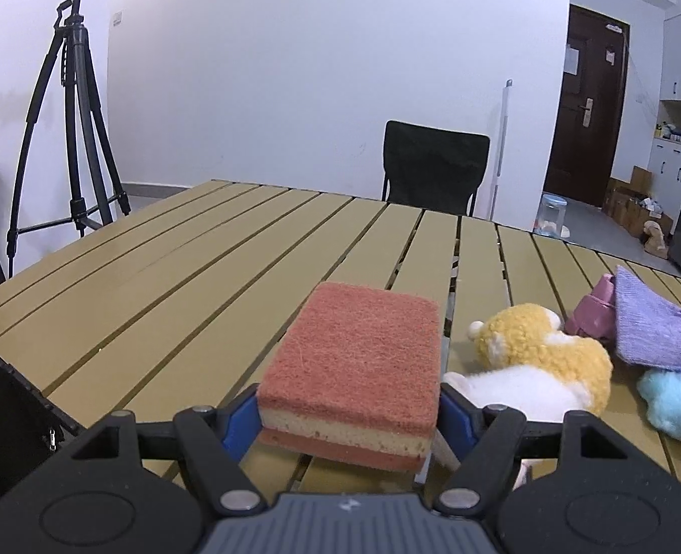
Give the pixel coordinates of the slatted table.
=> 178,265
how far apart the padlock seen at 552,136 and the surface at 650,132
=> Not in frame.
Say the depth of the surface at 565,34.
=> 1185 mm.
